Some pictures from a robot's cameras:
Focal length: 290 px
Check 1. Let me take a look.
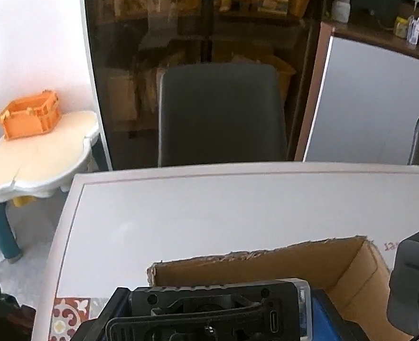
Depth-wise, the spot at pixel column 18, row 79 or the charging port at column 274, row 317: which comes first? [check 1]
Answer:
The charging port at column 274, row 317
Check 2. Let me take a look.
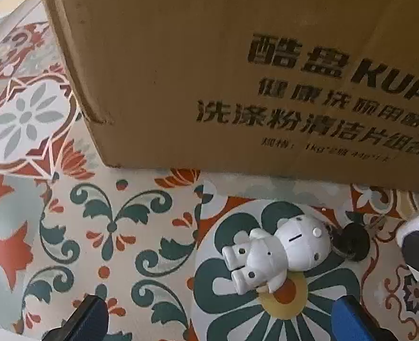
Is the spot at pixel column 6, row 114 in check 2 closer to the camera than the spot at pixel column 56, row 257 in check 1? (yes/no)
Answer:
Yes
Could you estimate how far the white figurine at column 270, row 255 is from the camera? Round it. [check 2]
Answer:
12 cm
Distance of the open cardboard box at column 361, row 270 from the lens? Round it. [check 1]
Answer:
28 cm
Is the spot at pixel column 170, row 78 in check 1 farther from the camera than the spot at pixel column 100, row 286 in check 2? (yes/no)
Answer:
Yes
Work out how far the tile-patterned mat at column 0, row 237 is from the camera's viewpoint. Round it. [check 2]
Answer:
14 cm
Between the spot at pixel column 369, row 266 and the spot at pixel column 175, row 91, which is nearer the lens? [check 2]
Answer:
The spot at pixel column 175, row 91
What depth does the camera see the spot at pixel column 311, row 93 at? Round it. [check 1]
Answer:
108 cm
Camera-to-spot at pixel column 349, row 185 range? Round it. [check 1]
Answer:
58 cm
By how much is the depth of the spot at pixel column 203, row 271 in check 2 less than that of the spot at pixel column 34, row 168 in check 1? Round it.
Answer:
89 cm
